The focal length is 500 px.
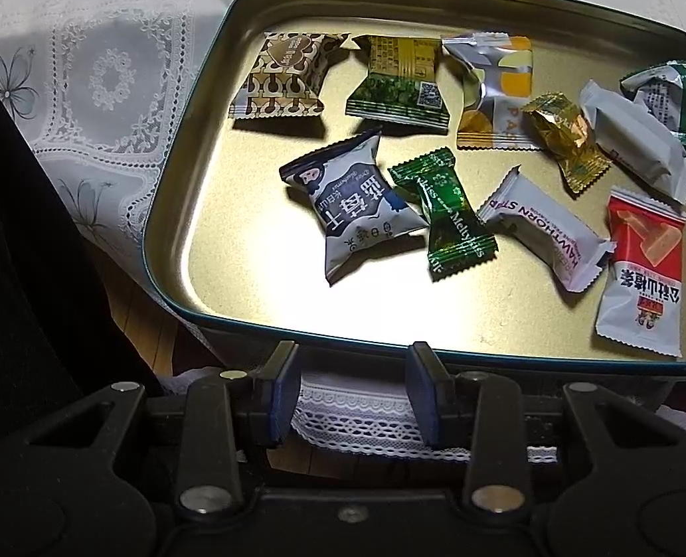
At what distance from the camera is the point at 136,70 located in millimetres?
322

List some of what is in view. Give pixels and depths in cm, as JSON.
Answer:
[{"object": "green candy", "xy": [446, 214], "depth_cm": 21.5}, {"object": "red-and-white packet", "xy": [643, 273], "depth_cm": 20.0}, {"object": "gold tin tray", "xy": [243, 289], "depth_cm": 22.8}, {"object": "white Hawthorn packet", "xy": [541, 226], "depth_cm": 20.7}, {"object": "dark blue-and-white packet", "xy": [352, 210], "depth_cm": 21.0}]

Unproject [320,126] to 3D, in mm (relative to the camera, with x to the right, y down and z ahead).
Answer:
(-12, -80, 252)

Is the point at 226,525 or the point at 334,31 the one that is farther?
the point at 334,31

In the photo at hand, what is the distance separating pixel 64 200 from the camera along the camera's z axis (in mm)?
314

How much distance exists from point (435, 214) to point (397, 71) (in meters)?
0.078

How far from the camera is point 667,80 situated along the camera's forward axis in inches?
8.39

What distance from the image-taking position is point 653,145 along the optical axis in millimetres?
212

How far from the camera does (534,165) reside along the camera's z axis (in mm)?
238

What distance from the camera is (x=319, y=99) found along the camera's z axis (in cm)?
24.1

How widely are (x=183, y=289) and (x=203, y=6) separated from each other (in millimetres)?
213

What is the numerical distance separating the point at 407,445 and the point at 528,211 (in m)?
0.117

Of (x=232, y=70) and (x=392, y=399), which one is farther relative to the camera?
(x=232, y=70)

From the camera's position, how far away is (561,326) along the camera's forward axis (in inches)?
8.26

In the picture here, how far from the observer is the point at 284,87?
243mm

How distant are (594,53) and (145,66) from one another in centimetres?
31.1

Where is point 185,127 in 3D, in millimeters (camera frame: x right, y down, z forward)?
(-79, -74, 230)

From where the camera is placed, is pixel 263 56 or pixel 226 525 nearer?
pixel 226 525
